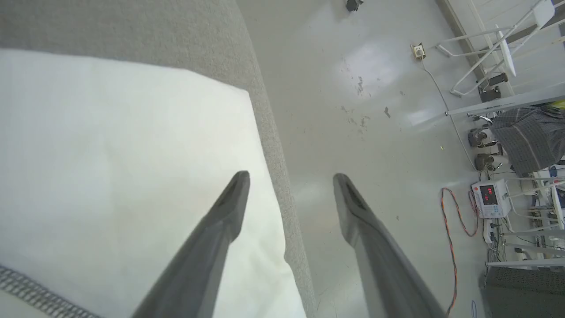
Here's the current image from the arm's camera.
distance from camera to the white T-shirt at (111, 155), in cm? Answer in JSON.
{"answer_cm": 13.3}
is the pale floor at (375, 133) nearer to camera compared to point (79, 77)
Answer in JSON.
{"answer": false}
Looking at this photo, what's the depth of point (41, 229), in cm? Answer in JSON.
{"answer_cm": 10.6}
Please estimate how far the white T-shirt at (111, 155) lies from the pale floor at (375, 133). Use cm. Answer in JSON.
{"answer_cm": 102.7}
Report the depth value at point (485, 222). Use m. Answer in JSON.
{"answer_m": 1.621}
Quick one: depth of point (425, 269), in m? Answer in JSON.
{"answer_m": 1.033}
